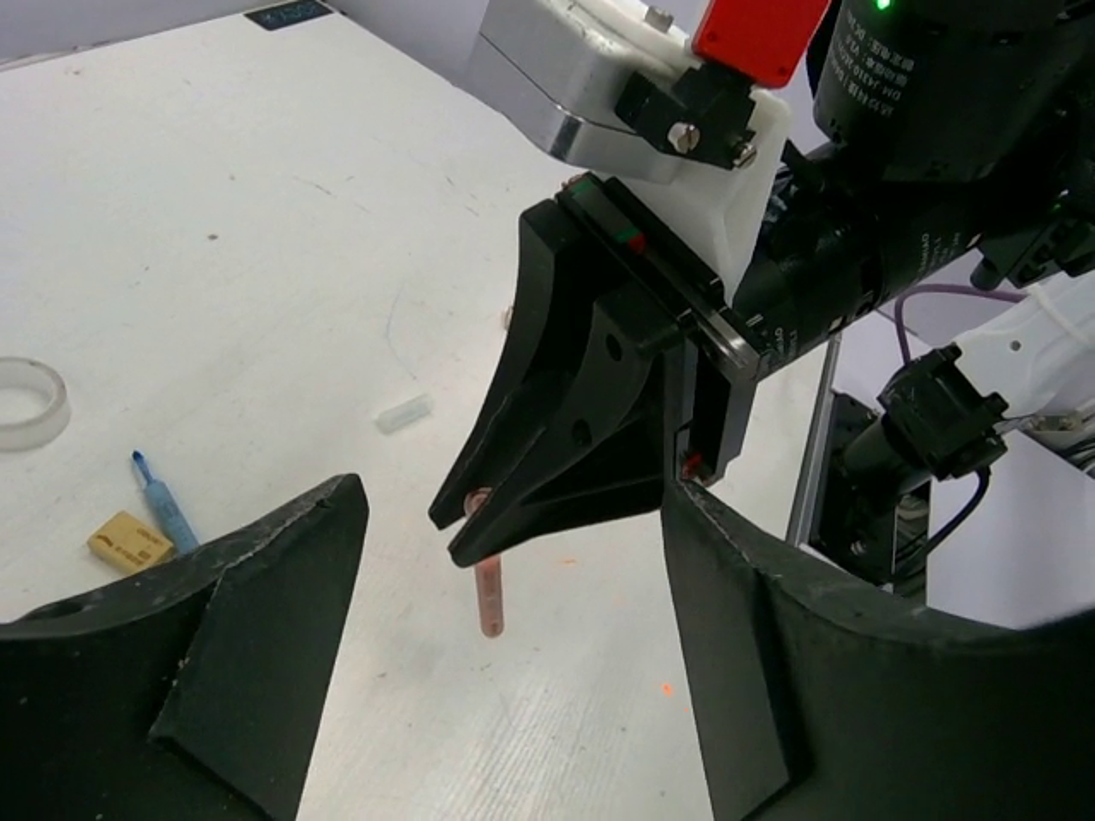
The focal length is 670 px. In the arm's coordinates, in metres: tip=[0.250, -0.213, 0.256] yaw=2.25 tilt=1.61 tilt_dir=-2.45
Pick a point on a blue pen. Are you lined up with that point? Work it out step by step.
Blue pen: at (173, 522)
Where the gripper would land, going straight down: (351, 763)
Gap right in the image ≈ -0.113 m
Gap up in the image ≈ 0.100 m
Image right, in the arm's axes = (cos(yaw), sin(yaw)) = (cos(2.25), sin(2.25)) = (-0.628, 0.778)
Image up, in the arm's axes = (-sin(yaw), cos(yaw)) = (-0.778, -0.628)
Move = gap right × image right + gap up × image up = -0.113 × (-0.628, 0.778) + 0.100 × (-0.778, -0.628) = (-0.007, -0.151) m
Goal = tip + move = (0.250, -0.213) + (-0.007, -0.151) = (0.243, -0.364) m
Length of the move = √((-0.007)² + (-0.151)²) = 0.151 m
Lined up (within 0.02 m)? 0.151 ≥ 0.02, so no
